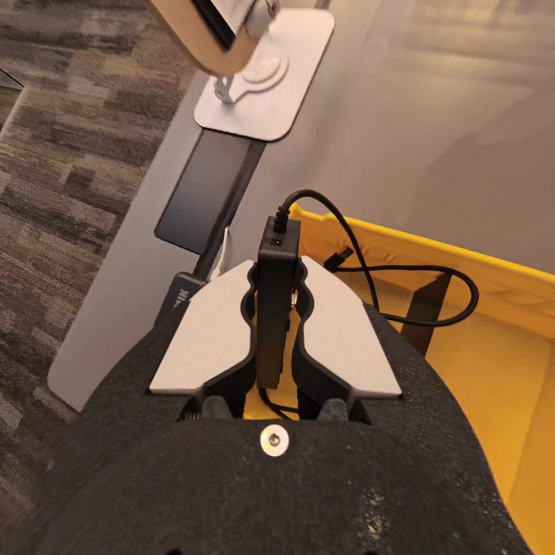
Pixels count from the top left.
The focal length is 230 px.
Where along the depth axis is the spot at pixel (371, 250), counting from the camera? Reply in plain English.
The spot at pixel (371, 250) is at a depth of 217 mm.
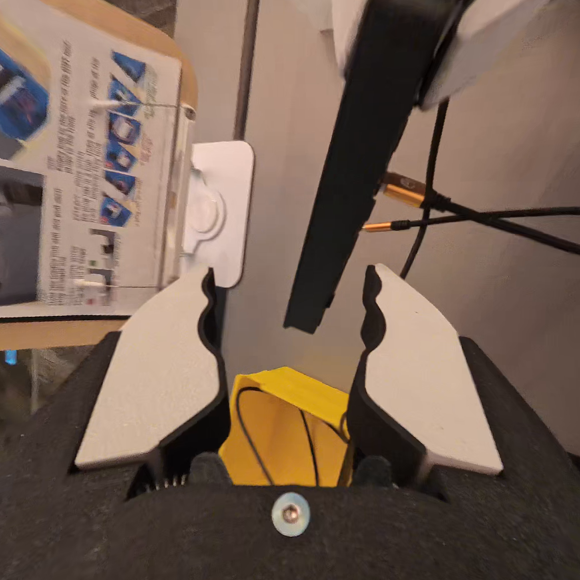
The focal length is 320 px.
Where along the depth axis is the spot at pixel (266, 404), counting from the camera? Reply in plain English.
The spot at pixel (266, 404) is at a depth of 454 mm.
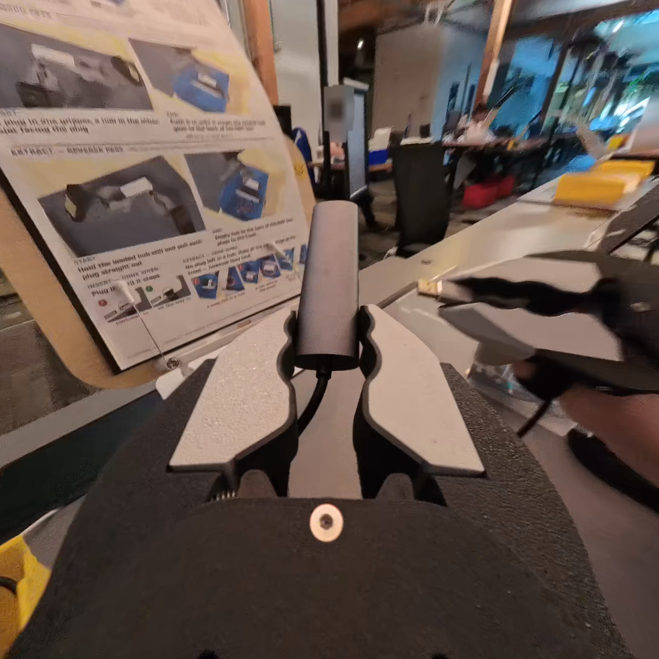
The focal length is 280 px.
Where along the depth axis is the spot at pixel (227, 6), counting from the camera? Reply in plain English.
The spot at pixel (227, 6) is at a depth of 3341 mm.
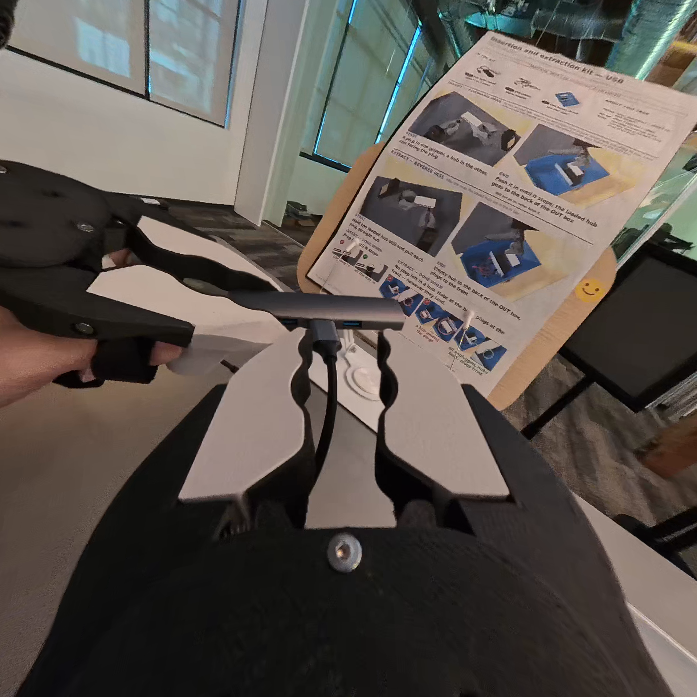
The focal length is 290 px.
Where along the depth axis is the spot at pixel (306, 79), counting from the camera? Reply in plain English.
The spot at pixel (306, 79) is at a depth of 2847 mm.
